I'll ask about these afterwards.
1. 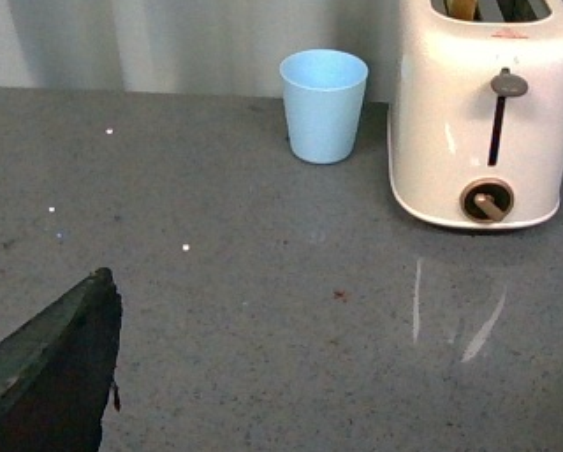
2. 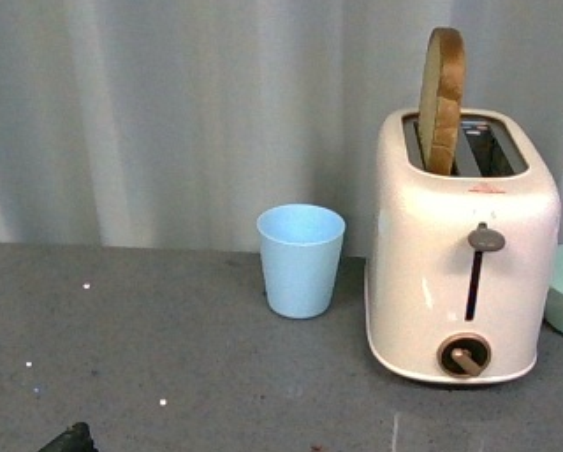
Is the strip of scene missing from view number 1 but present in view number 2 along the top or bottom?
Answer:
Top.
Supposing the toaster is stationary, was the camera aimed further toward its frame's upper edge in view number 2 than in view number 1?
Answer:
Yes.
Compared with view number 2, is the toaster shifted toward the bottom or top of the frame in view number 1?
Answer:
Top.
